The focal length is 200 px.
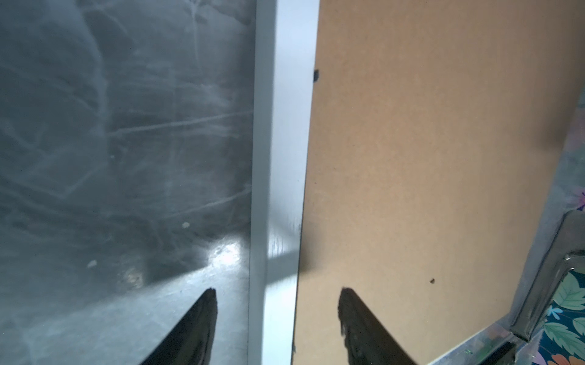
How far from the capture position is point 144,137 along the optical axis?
86 mm

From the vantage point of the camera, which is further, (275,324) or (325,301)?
(325,301)

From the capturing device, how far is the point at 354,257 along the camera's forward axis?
0.123 metres

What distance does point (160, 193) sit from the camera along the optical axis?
0.093 meters

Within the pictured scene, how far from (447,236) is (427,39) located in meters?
0.126

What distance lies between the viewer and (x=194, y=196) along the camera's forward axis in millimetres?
99

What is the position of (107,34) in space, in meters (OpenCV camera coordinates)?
(-0.064, -0.052, 0.075)

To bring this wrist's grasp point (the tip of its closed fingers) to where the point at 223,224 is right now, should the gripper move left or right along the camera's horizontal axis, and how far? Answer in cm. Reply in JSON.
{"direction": "left", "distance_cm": 3.0}

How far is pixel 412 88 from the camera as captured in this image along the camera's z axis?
106 millimetres

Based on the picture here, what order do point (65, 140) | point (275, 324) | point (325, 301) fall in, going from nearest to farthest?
point (65, 140), point (275, 324), point (325, 301)

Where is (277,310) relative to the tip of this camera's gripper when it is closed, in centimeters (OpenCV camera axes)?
(-0.1, 0.8, 0.8)

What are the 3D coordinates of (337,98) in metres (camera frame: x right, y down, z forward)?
(0.025, -0.037, 0.093)

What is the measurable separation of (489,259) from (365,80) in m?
0.219

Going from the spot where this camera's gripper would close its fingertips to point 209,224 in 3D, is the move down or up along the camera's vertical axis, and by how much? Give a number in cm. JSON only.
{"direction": "up", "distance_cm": 3.2}

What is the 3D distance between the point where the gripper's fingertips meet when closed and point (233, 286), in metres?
0.036

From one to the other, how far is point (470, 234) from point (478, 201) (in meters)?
0.027

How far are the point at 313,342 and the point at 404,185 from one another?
108 mm

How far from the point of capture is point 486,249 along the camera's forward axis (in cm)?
18.6

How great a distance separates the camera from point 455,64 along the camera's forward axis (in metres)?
0.115

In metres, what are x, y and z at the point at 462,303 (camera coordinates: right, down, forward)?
(0.173, 0.106, 0.194)

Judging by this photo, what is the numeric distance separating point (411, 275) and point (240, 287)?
121 mm

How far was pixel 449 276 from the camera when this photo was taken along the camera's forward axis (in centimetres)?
16.9

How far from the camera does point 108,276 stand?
9.1 centimetres

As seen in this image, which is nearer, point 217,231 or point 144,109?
point 144,109

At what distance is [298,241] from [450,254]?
0.143m

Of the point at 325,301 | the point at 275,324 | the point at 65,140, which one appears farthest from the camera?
the point at 325,301
